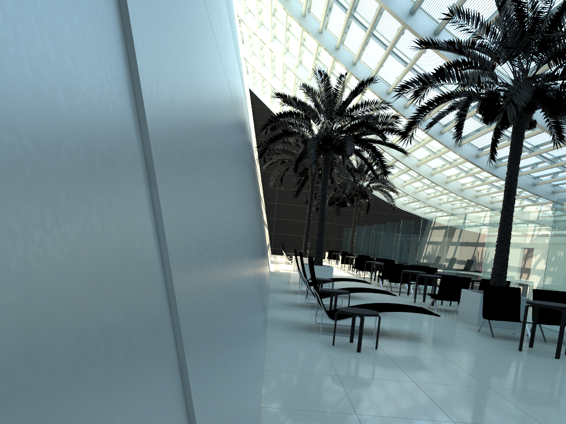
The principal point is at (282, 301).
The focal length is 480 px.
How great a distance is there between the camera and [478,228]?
46.1 feet

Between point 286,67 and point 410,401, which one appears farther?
point 286,67

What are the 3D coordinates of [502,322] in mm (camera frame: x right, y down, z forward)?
(4405, 414, 9685)

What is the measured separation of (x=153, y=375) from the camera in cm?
109

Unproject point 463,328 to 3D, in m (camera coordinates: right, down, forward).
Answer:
(3.43, 0.52, 9.17)

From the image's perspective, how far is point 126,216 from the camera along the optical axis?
1.04 m

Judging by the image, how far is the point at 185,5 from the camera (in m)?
2.49

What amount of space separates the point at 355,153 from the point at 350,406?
1351 centimetres

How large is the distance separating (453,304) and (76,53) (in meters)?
13.5

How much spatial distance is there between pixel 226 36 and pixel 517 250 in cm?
841

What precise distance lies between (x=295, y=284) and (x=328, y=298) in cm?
320

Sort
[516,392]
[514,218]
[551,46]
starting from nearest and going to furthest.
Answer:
[516,392] → [551,46] → [514,218]

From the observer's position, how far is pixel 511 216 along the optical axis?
9.92m

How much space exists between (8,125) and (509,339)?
8.98 meters

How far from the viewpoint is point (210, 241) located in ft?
7.27

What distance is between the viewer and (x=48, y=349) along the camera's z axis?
2.04 feet

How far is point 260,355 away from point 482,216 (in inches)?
436

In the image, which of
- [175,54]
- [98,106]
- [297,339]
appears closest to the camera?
[98,106]

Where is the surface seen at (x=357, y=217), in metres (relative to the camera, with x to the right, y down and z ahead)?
(6.21, -6.95, 39.93)

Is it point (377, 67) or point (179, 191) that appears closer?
point (179, 191)

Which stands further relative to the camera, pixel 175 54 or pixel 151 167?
pixel 175 54

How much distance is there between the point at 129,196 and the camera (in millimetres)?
1083

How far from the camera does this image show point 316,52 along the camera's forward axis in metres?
22.4
